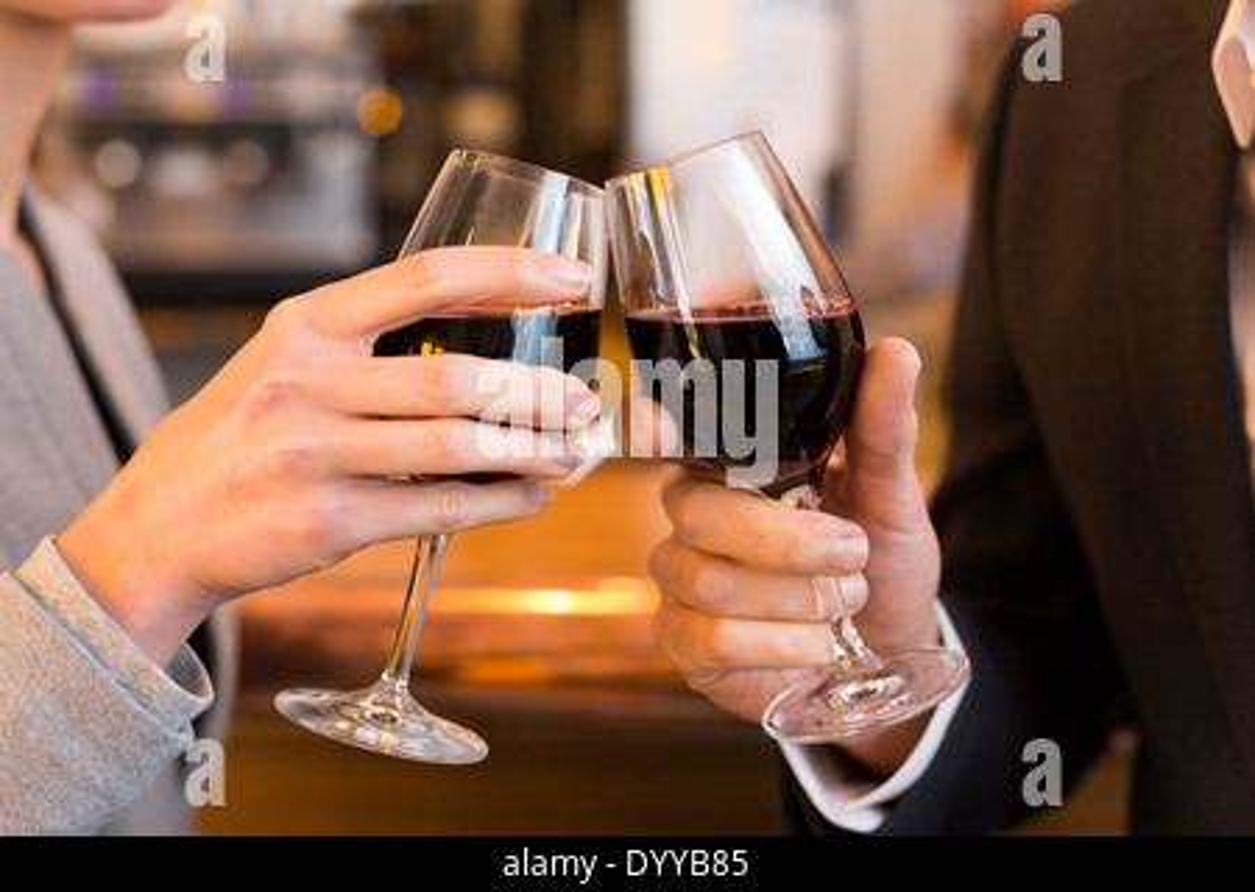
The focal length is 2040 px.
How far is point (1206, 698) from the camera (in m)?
0.793
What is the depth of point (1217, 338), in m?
0.756
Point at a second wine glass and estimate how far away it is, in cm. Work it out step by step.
Pixel: (489, 335)
Opposite edges: (377, 748), (534, 168)
Size in pixels = sqrt((534 - 377)^2 + (748 - 168)^2) = 601 px
Actual size: about 19.0 cm
Distance = focal length * actual size / size in pixels = 2040 * 19.0 / 601 = 64.5 cm
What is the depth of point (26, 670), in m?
0.627
